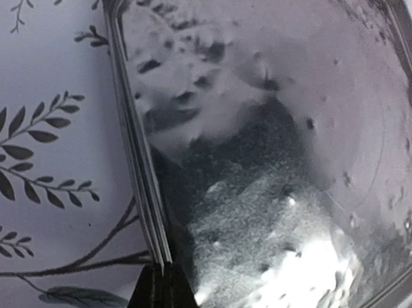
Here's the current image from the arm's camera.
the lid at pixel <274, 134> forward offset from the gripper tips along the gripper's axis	4.1cm
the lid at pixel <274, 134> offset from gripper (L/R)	4.4cm right
